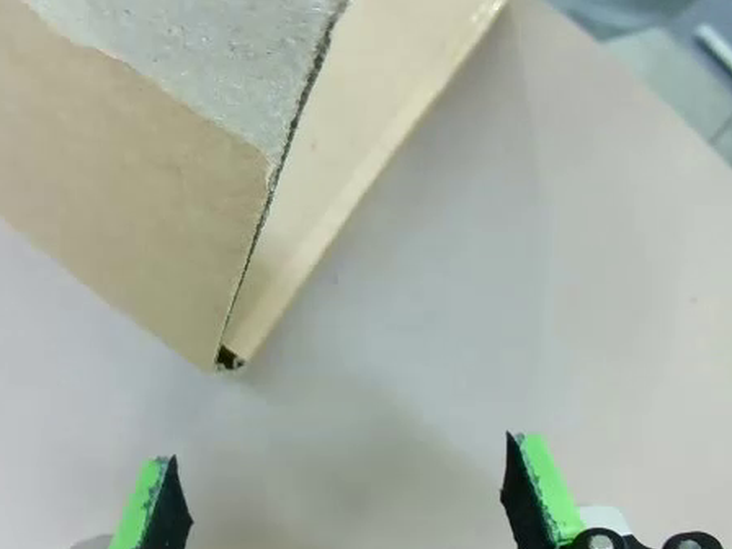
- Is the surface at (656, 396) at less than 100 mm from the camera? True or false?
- false
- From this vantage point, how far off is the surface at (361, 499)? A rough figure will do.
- ~241 mm
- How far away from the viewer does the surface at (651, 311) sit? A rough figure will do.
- ~286 mm
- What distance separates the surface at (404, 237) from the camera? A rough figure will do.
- ~266 mm
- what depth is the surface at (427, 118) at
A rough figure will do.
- ~279 mm
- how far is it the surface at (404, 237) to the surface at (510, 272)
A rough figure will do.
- ~53 mm
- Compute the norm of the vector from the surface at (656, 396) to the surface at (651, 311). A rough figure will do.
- ~44 mm
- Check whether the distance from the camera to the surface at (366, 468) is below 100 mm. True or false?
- false
